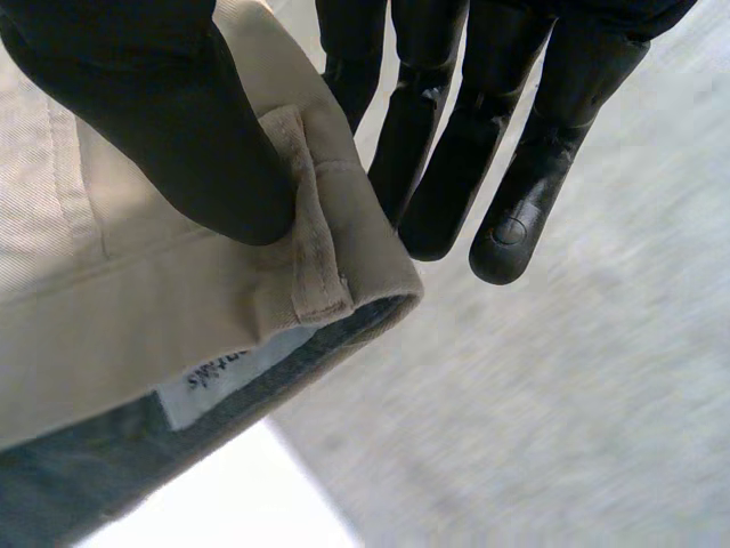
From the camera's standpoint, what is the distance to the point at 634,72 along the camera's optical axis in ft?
2.198

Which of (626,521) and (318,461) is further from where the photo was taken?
(318,461)

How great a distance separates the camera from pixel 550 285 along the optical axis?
683 mm

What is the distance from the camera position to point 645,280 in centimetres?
64.8

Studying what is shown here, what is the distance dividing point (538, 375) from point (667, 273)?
0.768 feet

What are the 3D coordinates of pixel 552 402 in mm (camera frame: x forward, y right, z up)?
(668, 286, -197)

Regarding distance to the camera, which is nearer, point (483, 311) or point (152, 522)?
point (152, 522)

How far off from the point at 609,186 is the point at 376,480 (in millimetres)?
586

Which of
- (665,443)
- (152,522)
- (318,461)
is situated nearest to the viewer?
(152,522)

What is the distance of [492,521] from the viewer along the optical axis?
67.7 centimetres

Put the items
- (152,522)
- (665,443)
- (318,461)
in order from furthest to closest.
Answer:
(318,461) > (665,443) > (152,522)

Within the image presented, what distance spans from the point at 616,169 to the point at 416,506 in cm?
60.4

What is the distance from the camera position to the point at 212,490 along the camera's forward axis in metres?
0.589

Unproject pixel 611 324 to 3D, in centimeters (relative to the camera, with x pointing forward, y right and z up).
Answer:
(65.5, 36.8, -8.0)

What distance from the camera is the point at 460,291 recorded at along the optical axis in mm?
720

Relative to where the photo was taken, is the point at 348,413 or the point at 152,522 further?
the point at 348,413

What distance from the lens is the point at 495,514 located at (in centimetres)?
67.6

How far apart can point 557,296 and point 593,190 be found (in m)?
0.170

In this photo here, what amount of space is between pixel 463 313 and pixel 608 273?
0.220 metres

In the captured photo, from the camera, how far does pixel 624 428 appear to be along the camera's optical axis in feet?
2.095

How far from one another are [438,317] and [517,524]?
1.076 ft

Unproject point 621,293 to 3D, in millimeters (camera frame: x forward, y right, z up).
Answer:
(656, 382, -35)

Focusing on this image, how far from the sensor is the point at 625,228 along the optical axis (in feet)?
2.168
